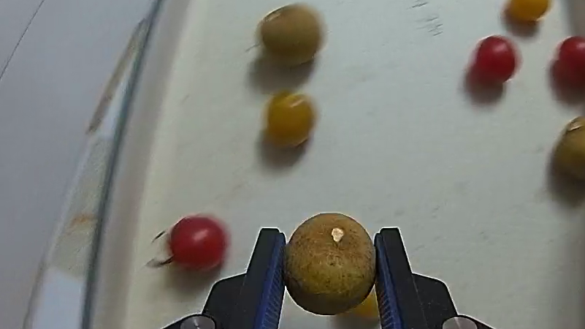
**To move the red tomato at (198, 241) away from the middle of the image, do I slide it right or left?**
Left

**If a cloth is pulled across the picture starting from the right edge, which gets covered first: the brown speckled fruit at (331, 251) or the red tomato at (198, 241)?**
The brown speckled fruit

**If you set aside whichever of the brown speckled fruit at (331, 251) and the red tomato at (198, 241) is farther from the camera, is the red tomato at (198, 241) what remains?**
No

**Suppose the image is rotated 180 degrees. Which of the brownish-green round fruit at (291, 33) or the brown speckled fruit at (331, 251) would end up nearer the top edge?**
The brown speckled fruit

